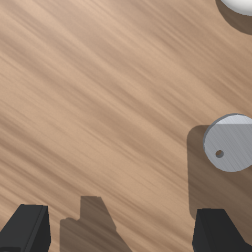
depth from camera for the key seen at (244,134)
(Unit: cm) About 13.6 cm from the camera.
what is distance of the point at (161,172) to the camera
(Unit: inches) Roughly 5.8 in.
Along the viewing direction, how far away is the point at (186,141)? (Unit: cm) Roughly 14.2 cm.
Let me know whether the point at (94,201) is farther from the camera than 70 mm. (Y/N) Y
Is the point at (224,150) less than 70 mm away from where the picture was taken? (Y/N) N
